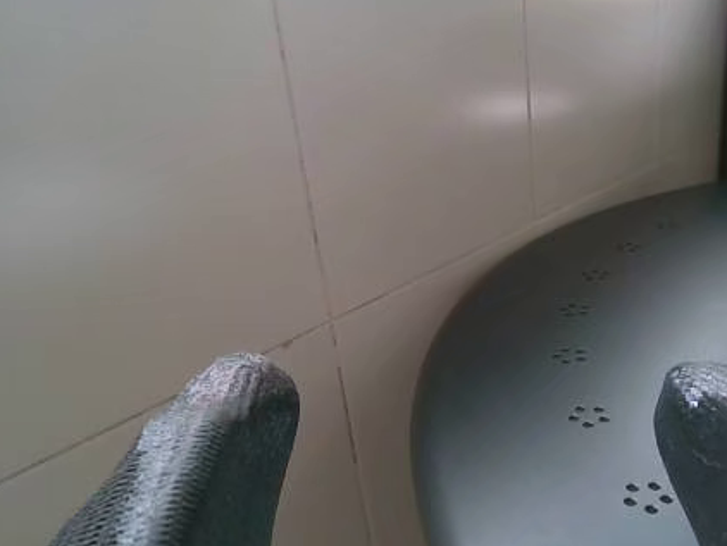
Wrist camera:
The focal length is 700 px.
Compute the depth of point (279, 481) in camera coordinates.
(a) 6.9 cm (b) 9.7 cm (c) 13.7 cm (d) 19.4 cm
(b)
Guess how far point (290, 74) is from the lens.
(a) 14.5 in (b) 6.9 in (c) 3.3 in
(a)
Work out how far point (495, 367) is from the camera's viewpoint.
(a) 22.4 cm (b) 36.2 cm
(b)
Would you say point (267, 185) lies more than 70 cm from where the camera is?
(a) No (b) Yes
(a)
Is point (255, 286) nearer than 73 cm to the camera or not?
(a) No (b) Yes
(b)
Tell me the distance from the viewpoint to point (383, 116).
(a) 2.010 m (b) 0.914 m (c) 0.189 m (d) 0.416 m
(d)
